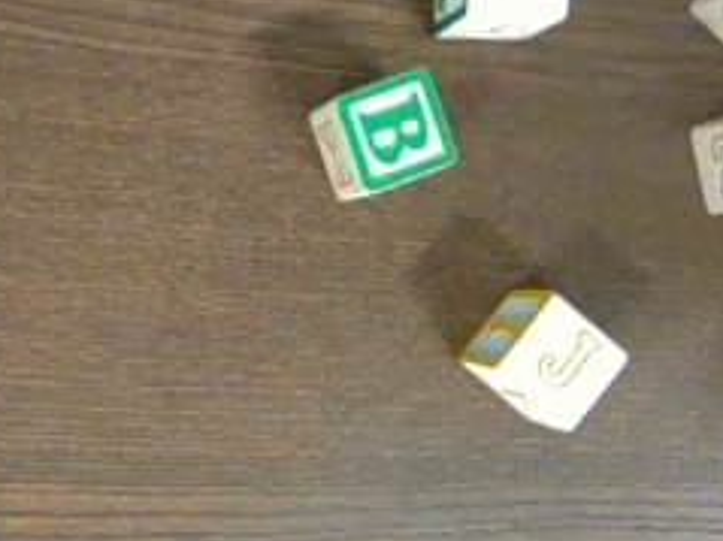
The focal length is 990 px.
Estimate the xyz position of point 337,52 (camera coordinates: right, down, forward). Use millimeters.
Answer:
(-9, -70, 322)

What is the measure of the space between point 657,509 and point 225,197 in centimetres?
17.8

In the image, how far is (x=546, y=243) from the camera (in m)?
0.342

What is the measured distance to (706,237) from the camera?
0.357 metres

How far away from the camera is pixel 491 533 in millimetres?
337

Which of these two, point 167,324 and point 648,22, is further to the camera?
point 648,22

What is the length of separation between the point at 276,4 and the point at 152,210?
77 mm

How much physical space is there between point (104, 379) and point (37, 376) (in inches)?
0.83

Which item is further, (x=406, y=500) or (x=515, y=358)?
(x=406, y=500)

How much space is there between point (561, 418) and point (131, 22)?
17.8 cm

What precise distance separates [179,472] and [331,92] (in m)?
0.131

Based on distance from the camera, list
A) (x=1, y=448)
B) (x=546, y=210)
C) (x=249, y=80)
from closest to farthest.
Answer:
(x=1, y=448) → (x=249, y=80) → (x=546, y=210)

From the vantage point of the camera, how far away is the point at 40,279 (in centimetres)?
29.5

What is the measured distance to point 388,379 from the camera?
327mm

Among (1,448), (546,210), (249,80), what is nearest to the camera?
(1,448)

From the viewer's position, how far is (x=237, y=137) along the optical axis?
0.313m

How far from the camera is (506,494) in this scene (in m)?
0.338

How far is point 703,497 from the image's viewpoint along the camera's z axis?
0.357 m

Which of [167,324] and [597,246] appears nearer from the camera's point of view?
[167,324]

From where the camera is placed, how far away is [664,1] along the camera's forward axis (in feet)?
1.158

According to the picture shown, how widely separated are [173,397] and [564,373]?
118mm

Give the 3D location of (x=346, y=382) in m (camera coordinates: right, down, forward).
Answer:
(-0.006, 0.036, 0.323)

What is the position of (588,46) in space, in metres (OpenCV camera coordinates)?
(0.072, -0.074, 0.346)
